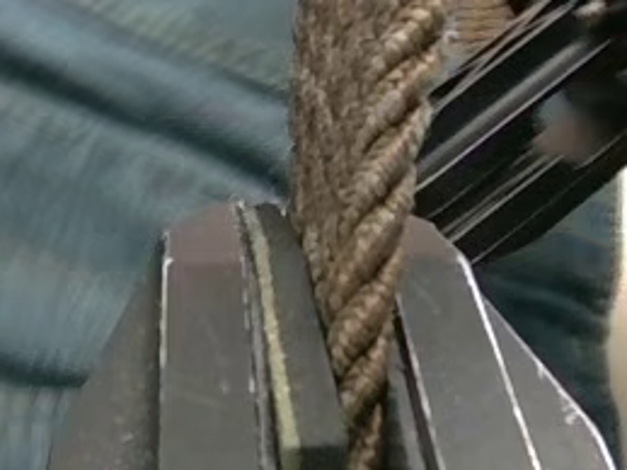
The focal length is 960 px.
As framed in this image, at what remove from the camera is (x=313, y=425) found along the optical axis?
6.0 cm

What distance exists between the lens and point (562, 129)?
166 mm

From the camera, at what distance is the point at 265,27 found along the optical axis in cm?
27.6

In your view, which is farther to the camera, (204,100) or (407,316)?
(204,100)

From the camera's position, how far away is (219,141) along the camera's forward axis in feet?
0.791

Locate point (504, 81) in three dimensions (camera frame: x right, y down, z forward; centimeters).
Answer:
(3.2, -2.6, 16.7)

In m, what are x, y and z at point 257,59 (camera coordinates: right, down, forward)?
(-0.016, -0.049, 0.268)

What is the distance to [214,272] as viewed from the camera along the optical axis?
71mm

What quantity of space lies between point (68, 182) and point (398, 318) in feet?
0.523

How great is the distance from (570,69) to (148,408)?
120 millimetres

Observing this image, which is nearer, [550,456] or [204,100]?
[550,456]

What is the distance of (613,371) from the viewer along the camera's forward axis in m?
0.244

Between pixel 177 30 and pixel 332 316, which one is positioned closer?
pixel 332 316

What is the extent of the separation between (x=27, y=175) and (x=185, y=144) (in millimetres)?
43

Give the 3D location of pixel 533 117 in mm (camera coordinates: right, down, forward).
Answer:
(36, -20, 164)

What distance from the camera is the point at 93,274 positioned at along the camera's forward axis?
0.656 feet

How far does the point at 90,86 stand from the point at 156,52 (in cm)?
2.5

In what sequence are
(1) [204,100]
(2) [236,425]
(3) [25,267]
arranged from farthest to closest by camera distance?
(1) [204,100]
(3) [25,267]
(2) [236,425]

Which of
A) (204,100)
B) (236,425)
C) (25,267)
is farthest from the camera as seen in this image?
(204,100)

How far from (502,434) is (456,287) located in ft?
0.045

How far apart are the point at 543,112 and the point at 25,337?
10.6cm

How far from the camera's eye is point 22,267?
195 millimetres

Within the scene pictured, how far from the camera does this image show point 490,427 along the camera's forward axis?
6.2 centimetres
